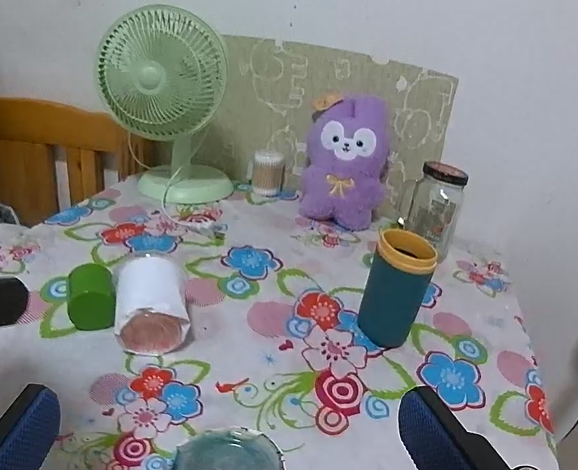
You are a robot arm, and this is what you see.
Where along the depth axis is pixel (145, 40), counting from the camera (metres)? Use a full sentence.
In this image, the depth of pixel (145, 40) is roughly 0.534 m.
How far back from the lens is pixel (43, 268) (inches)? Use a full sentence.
The distance from the camera to pixel (43, 268) is 17.3 in.
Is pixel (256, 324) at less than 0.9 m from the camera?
Yes.
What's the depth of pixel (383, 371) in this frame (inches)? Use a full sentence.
Pixel (383, 371) appears at a camera distance of 15.0 in.
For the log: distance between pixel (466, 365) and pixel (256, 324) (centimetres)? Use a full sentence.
Pixel (466, 365) and pixel (256, 324) sit about 23.8 cm from each other.
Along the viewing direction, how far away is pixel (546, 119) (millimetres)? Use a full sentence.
Along the camera's viewing axis, pixel (546, 119) is 614 mm out.
